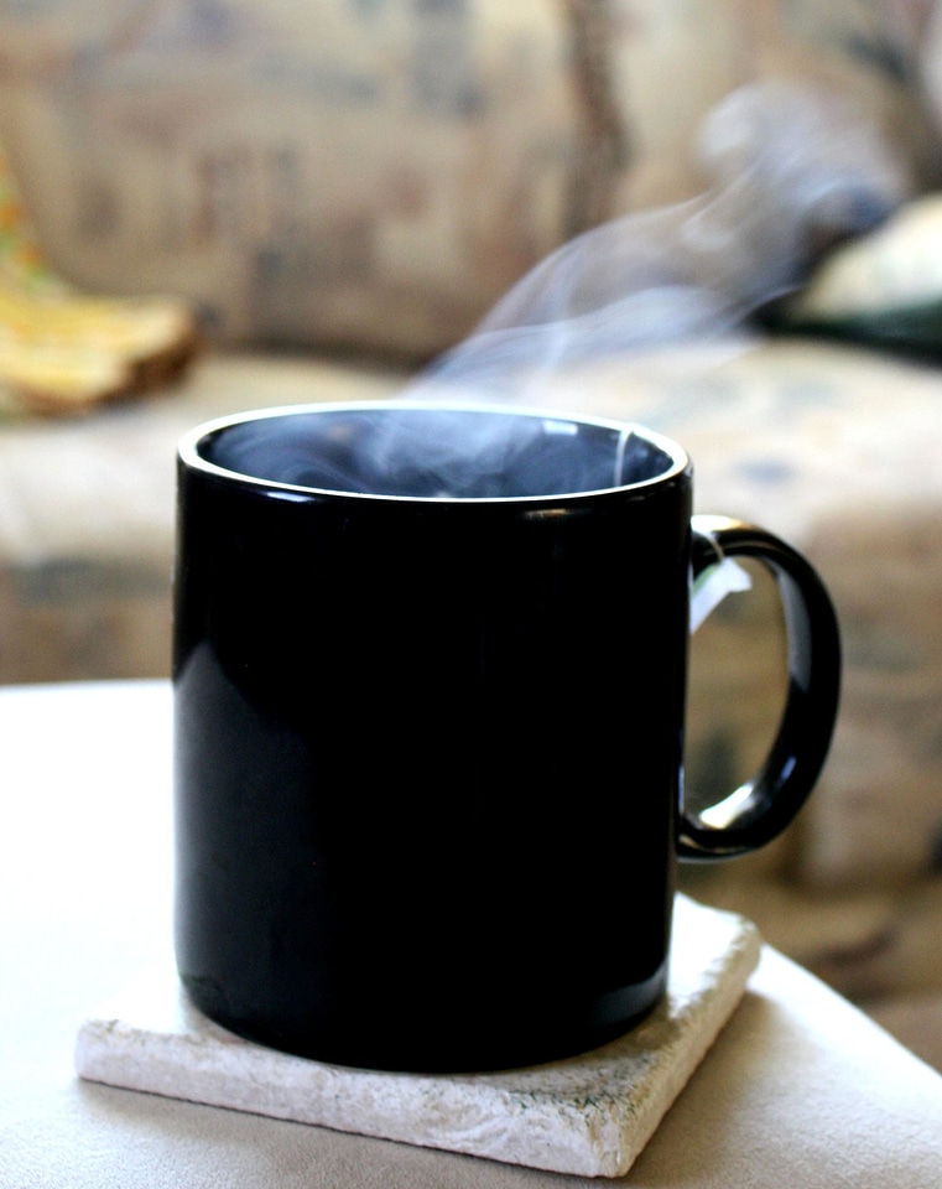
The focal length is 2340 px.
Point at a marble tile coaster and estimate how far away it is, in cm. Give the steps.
Pixel: (447, 1109)
Endpoints: (81, 1074), (700, 1059)
Size in pixels = sqrt((700 - 81)**2 + (1074 - 1059)**2) = 619 px
Real size ~ 10.0 cm
Depth = focal length * real size / size in pixels = 2340 * 10.0 / 619 = 37.8 cm
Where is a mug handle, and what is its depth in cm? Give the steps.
Pixel: (801, 696)
Endpoints: (761, 845), (784, 543)
Size in pixels = sqrt((784 - 761)**2 + (845 - 543)**2) = 303 px
Real size ~ 5.3 cm
Depth = focal length * real size / size in pixels = 2340 * 5.3 / 303 = 40.9 cm
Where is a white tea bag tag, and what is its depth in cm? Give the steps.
Pixel: (716, 588)
Endpoints: (691, 633), (739, 565)
Size in pixels = sqrt((739 - 691)**2 + (633 - 565)**2) = 83 px
Real size ~ 1.5 cm
Depth = focal length * real size / size in pixels = 2340 * 1.5 / 83 = 42.3 cm
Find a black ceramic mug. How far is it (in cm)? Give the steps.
Pixel: (452, 725)
Endpoints: (397, 1067), (496, 413)
Size in pixels = sqrt((496 - 397)**2 + (1067 - 413)**2) = 661 px
Real size ~ 10.5 cm
Depth = focal length * real size / size in pixels = 2340 * 10.5 / 661 = 37.2 cm
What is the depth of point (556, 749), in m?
0.367
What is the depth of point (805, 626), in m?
0.411
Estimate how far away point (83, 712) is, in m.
0.544
